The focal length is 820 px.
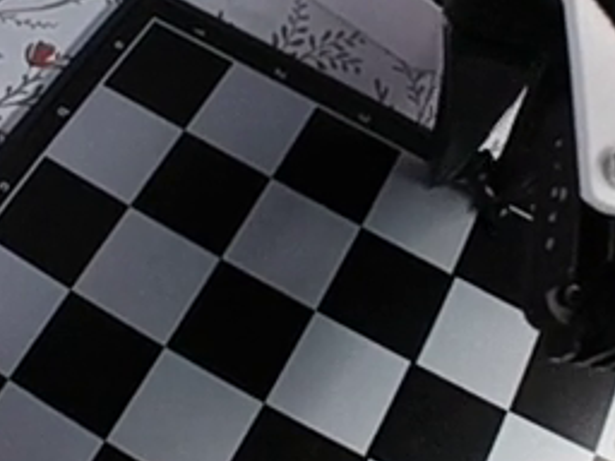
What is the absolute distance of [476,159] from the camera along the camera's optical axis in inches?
9.92

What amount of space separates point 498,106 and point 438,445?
9.6 cm

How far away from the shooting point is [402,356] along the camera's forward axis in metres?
0.24

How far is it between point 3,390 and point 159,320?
4.8cm

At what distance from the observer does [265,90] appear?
266 mm

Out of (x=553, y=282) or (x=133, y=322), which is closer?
(x=553, y=282)

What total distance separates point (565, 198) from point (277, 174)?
12.4cm

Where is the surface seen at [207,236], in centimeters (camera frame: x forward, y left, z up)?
(24.2, 2.9, -0.2)

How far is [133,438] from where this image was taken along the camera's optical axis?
0.21 m

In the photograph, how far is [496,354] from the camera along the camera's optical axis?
242 mm

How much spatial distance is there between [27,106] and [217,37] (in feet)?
0.23

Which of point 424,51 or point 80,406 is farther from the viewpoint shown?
point 424,51

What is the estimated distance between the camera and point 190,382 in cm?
22.3

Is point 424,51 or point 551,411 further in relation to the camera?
point 424,51

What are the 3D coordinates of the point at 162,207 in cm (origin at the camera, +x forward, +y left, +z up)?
(24.3, 4.3, 0.7)

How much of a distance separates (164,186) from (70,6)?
0.300 ft

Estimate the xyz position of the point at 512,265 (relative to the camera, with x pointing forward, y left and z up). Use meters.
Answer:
(0.255, -0.065, -0.012)

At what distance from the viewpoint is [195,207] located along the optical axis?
0.802 ft

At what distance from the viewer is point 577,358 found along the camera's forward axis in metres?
0.15

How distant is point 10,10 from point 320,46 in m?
0.12

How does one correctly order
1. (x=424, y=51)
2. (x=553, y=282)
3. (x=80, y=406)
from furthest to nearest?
(x=424, y=51), (x=80, y=406), (x=553, y=282)

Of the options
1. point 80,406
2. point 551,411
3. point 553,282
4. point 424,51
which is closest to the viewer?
point 553,282

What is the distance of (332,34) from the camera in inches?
11.83
